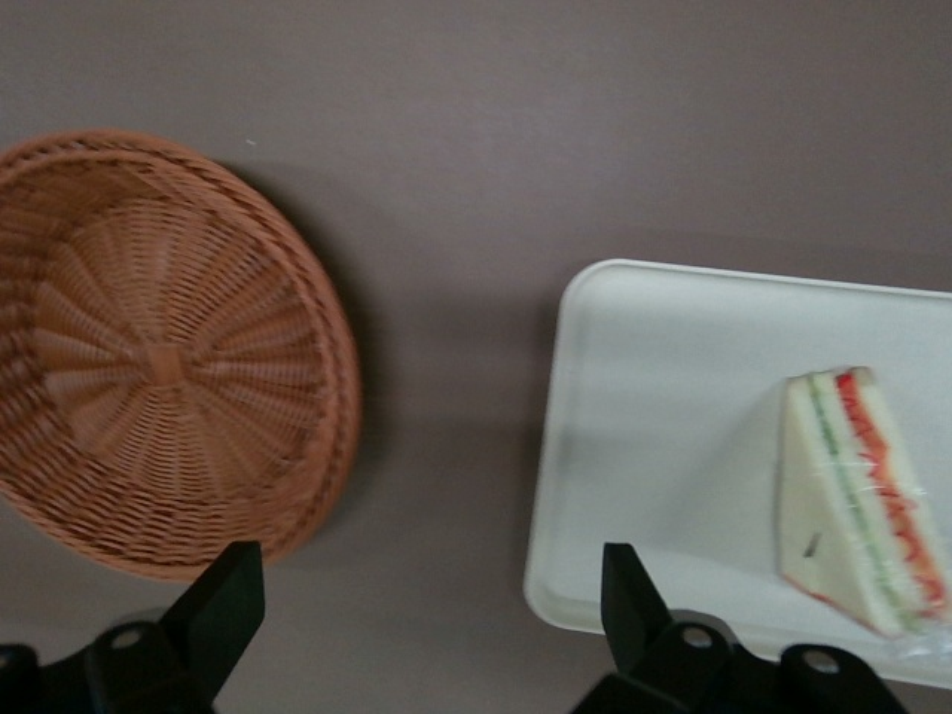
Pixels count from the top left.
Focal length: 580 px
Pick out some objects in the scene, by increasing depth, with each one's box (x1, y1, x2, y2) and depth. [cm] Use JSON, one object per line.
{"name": "wrapped sandwich", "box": [778, 367, 952, 638], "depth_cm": 30.4}
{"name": "white plastic tray", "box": [525, 260, 952, 689], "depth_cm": 37.9}
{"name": "brown wicker basket", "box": [0, 131, 360, 580], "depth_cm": 40.1}

